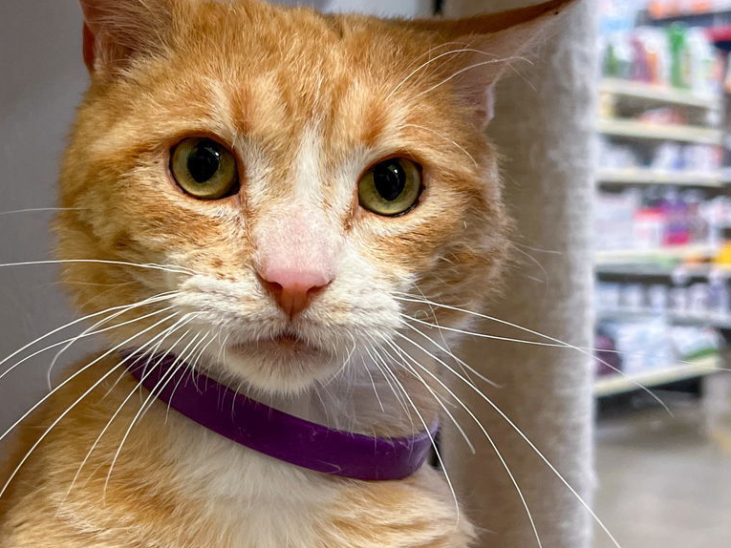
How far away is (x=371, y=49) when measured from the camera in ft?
2.75

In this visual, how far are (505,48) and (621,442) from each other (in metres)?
3.07

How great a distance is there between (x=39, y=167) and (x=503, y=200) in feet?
1.82

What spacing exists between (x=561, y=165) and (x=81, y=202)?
0.68 meters

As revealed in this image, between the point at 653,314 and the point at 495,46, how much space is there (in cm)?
418

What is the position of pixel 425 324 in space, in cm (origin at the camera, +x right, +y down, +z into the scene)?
(5, 4, 80)

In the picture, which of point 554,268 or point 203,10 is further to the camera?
point 554,268

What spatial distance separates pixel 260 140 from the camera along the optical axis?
28.7 inches

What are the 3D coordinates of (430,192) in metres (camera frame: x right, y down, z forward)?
(0.05, -0.06, 0.80)

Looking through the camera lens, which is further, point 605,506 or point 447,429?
point 605,506

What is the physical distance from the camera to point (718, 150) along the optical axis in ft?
18.0

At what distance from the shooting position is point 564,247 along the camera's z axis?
130 centimetres

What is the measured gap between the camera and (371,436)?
0.82 metres

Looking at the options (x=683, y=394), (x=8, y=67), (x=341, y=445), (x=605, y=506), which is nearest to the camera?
(x=341, y=445)

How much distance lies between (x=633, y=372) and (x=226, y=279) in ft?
12.7

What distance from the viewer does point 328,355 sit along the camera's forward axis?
0.70 metres

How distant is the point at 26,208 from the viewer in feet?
3.78

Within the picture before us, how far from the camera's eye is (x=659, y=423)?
399 cm

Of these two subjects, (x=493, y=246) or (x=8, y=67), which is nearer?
(x=493, y=246)

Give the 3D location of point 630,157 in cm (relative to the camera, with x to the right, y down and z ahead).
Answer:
(122, -55, 488)

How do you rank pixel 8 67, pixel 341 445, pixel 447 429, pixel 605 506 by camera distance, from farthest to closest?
pixel 605 506 > pixel 447 429 > pixel 8 67 > pixel 341 445

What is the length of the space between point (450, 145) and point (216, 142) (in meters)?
0.20

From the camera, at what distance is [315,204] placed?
0.71 meters
